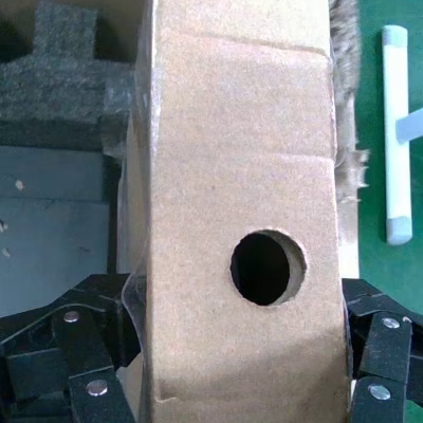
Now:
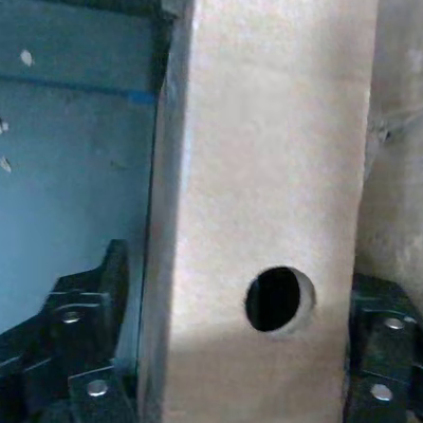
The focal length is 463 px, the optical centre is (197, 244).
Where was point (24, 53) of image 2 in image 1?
[18, 182]
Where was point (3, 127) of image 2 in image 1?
[4, 227]
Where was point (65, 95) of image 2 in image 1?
[45, 203]
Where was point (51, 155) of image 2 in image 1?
[37, 245]
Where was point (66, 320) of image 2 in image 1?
on the gripper
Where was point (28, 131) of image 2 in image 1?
[21, 229]
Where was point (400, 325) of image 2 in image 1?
on the gripper
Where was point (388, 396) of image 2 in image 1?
on the gripper
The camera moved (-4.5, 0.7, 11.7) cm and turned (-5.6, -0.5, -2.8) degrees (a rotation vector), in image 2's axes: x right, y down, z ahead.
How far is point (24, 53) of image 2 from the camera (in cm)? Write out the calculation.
Match in image 1: (18, 182)
Lens distortion: small
With the camera's turn undone = (18, 182) rotated by (5.6, 0.5, 2.8) degrees = (24, 127)
Disparity in y = 127 - 53 = 74 px
Pixels from centre = 127 - 244 = -117 px
Depth = (focal length * move down - pixels from centre * move ahead) / disparity = (463 * 0.7 - (-117) * 11.7) / 74 = (324.1 - (-1368.9)) / 74 = 1693 / 74 = 22.9 cm
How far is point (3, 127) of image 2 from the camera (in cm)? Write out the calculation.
Match in image 1: (4, 227)
Lens distortion: small
With the camera's turn undone = (4, 227) rotated by (5.6, 0.5, 2.8) degrees = (9, 172)
Disparity in y = 172 - 127 = 45 px
Pixels from centre = 172 - 244 = -72 px
Depth = (focal length * move down - pixels from centre * move ahead) / disparity = (463 * 0.7 - (-72) * 11.7) / 45 = (324.1 - (-842.4)) / 45 = 1166.5 / 45 = 25.9 cm
